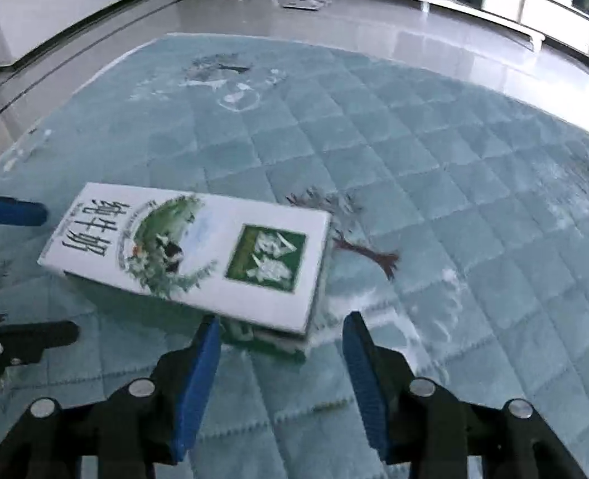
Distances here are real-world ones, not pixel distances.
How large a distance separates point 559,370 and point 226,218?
0.174m

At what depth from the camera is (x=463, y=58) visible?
1374 millimetres

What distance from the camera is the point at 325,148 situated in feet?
0.721

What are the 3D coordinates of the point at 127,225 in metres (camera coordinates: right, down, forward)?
(-0.071, -0.006, 0.133)

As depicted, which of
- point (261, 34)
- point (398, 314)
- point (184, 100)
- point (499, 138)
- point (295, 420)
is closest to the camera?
point (295, 420)

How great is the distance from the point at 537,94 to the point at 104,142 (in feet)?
5.657

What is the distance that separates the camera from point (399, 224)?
180 mm

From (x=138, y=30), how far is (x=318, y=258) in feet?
8.528

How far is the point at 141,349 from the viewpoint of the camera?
143 millimetres

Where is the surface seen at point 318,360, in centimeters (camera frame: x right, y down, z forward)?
(1.0, 5.1, 13.8)

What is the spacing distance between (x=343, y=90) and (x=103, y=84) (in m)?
0.272

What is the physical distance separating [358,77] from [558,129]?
7.73 inches

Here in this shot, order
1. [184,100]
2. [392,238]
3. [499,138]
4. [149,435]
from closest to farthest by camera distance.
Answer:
1. [149,435]
2. [392,238]
3. [499,138]
4. [184,100]

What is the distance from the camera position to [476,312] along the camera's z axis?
0.478 feet

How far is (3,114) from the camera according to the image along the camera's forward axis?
1477 mm

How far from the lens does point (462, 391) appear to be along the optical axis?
0.408 feet

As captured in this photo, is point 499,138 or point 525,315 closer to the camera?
point 525,315

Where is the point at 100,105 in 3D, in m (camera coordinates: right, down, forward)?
(-0.195, -0.136, 0.287)

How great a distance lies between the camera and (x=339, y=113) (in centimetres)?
24.4

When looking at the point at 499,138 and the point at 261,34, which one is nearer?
the point at 499,138

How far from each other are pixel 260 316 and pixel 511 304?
0.417ft

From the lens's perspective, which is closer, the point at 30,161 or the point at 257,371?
the point at 257,371

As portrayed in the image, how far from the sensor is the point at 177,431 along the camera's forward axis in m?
0.065
